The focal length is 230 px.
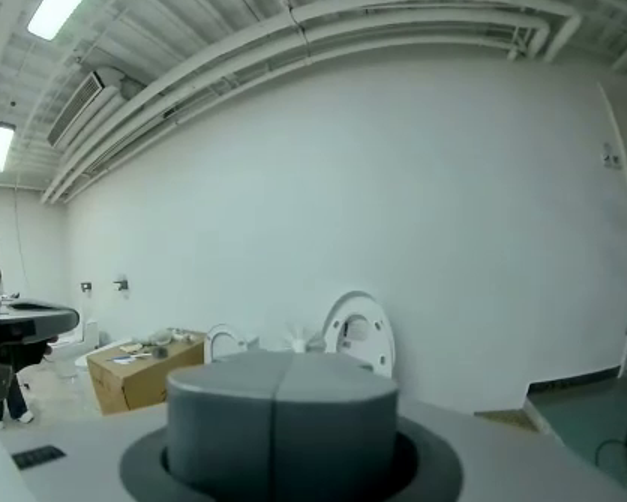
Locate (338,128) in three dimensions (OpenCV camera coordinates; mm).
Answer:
(157, -742, 1297)

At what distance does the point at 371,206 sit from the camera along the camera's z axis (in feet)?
4.067

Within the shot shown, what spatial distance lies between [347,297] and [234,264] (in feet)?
2.625

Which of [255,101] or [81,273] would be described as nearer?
[255,101]

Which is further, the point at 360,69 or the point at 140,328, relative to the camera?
the point at 140,328

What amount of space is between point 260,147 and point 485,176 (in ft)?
4.461

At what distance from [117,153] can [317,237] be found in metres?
2.458

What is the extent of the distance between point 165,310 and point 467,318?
2.260m

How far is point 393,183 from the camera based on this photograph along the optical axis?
120.5 centimetres

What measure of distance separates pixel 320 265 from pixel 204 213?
3.191ft

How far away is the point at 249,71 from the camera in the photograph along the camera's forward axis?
1336 mm

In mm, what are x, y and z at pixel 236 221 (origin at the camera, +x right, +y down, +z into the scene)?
(-529, -214, 1501)

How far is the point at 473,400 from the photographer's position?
102.8 centimetres

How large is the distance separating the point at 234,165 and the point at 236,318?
1.094 metres

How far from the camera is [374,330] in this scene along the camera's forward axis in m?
1.103

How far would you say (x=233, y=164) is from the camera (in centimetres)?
151.3

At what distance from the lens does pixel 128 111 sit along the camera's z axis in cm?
128.1

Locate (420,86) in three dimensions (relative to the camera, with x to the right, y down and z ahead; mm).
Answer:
(647, -984, 1153)

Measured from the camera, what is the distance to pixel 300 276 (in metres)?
1.359

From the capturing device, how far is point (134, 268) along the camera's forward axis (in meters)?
1.882

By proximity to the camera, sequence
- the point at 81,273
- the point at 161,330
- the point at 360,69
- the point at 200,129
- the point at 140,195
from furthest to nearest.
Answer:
1. the point at 81,273
2. the point at 140,195
3. the point at 200,129
4. the point at 161,330
5. the point at 360,69

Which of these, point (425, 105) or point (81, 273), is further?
point (81, 273)

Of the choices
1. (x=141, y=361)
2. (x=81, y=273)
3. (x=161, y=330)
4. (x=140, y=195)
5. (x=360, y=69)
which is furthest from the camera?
(x=81, y=273)
